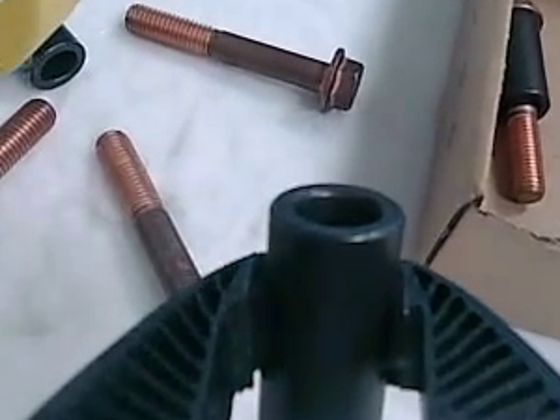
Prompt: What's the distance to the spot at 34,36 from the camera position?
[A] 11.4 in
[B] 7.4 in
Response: B

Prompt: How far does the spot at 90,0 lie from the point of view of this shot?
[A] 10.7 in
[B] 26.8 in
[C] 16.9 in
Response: A

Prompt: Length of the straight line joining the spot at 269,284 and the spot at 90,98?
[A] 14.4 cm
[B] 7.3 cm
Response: A

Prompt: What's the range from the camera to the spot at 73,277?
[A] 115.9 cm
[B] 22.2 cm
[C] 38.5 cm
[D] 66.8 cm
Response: B

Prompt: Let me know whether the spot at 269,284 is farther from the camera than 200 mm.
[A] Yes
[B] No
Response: B

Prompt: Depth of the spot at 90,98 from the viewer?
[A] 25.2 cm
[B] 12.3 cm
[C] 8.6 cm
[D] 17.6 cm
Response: A

